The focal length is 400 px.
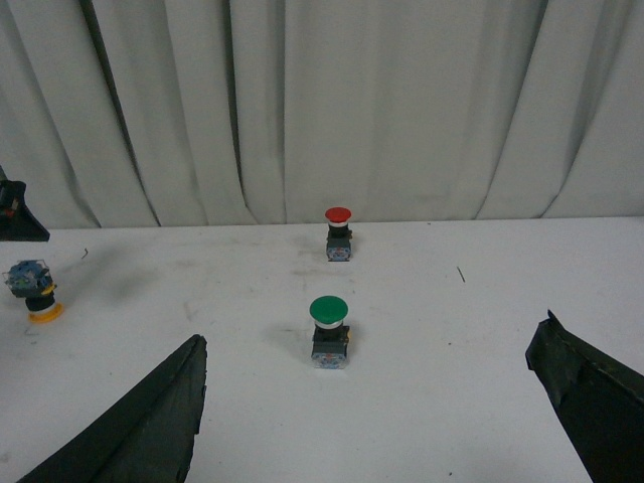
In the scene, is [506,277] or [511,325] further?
[506,277]

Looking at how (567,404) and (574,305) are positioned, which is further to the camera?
(574,305)

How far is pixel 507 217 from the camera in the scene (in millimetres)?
697

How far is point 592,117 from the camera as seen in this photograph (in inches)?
23.01

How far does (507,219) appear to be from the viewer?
27.43 inches

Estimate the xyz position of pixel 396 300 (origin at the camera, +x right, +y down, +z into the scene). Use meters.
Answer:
(0.096, 0.070, 0.520)

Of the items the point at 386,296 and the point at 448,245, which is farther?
the point at 448,245

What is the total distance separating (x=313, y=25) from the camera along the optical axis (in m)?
0.503

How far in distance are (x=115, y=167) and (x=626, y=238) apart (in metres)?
0.823

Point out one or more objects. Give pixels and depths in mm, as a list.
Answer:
- yellow button [32, 288]: 470 mm

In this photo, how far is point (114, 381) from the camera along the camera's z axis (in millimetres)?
420

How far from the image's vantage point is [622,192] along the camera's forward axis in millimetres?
663

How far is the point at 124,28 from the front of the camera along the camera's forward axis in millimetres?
513

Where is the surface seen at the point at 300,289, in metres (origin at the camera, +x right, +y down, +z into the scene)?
(-0.031, 0.059, 0.548)

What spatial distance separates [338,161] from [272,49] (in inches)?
7.23

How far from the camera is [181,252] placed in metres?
0.640

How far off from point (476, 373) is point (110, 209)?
2.049ft

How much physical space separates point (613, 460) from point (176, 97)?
0.620 meters
